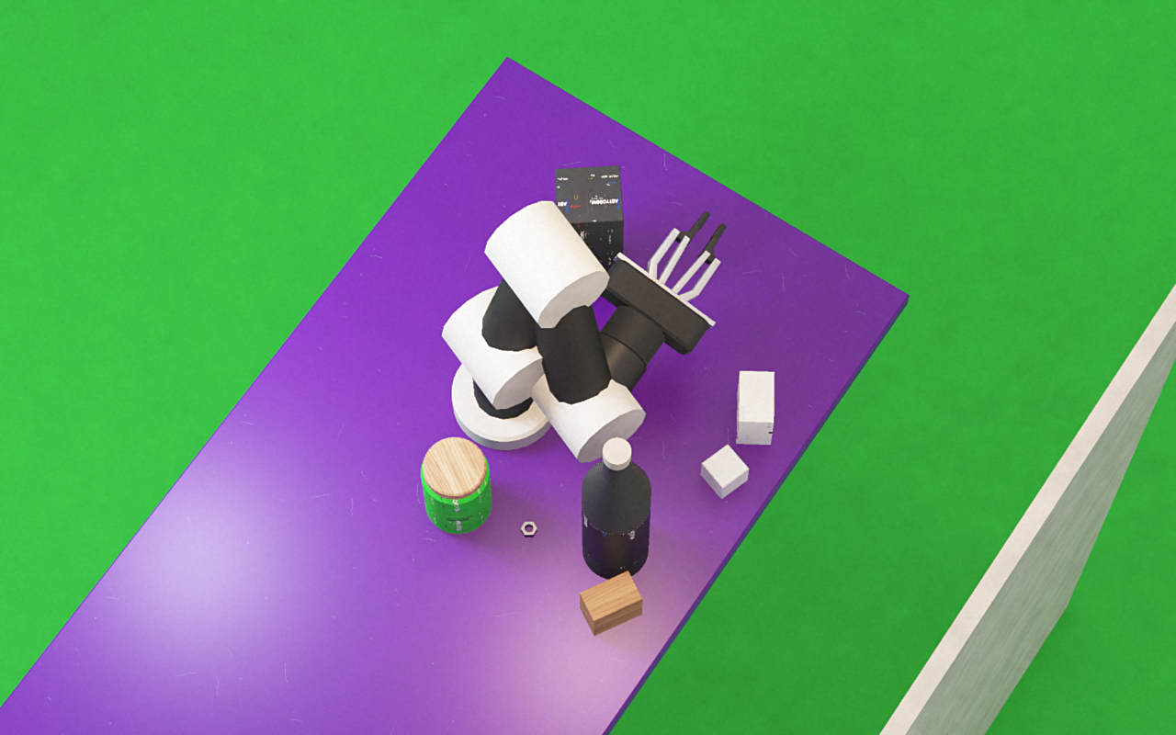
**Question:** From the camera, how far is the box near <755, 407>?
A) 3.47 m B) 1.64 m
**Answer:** A

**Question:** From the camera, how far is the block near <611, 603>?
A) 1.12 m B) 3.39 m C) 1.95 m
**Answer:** B

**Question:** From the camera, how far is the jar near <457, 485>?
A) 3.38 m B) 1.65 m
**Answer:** A

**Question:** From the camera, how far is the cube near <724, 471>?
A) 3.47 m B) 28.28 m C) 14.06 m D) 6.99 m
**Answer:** A

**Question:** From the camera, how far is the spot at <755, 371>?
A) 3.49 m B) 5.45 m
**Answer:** A

